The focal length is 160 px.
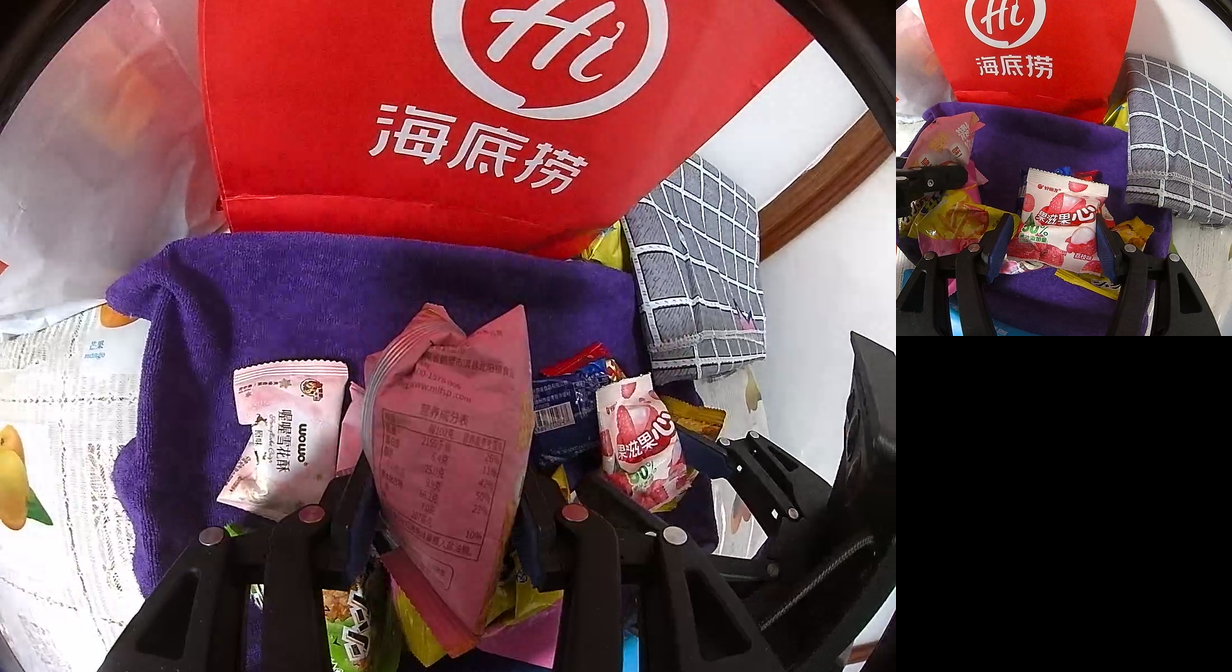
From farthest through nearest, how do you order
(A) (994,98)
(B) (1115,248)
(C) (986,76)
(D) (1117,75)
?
1. (A) (994,98)
2. (C) (986,76)
3. (D) (1117,75)
4. (B) (1115,248)

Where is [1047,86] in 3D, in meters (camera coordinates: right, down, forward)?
(-0.016, -0.088, 0.156)

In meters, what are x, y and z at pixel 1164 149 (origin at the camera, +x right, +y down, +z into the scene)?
(0.098, -0.019, 0.133)

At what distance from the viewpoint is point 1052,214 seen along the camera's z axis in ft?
0.36

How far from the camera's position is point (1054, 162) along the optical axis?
6.99 inches

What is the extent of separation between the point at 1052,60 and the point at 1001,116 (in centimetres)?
9.6

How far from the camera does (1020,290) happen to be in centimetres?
11.3

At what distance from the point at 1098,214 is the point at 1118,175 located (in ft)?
0.23

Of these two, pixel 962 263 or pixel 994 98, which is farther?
pixel 994 98

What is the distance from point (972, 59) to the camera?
13.1 cm

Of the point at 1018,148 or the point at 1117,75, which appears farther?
the point at 1018,148

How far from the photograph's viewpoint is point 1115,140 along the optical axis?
0.550 feet

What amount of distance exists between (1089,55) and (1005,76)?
3.78 inches

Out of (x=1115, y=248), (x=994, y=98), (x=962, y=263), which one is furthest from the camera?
(x=994, y=98)

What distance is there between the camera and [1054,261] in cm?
8.7

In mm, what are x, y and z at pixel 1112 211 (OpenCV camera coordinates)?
(49, 43, 150)

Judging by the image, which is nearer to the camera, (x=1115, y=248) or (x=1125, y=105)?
(x=1115, y=248)

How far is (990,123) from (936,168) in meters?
0.12

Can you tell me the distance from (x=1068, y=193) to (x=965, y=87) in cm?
20.0

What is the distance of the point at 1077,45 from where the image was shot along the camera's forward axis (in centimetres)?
10.9

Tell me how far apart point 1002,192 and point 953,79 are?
176mm

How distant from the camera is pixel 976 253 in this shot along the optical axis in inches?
2.48

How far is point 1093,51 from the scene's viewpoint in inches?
4.44
